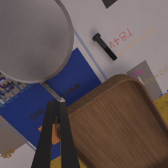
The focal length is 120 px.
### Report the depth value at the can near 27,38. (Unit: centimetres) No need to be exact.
10 cm

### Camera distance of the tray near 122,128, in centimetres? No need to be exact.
20 cm

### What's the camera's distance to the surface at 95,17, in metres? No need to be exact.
0.14 m

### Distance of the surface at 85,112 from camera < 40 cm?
Yes

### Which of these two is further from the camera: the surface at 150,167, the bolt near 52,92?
The surface at 150,167

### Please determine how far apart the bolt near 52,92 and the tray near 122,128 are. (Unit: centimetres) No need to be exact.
12 cm

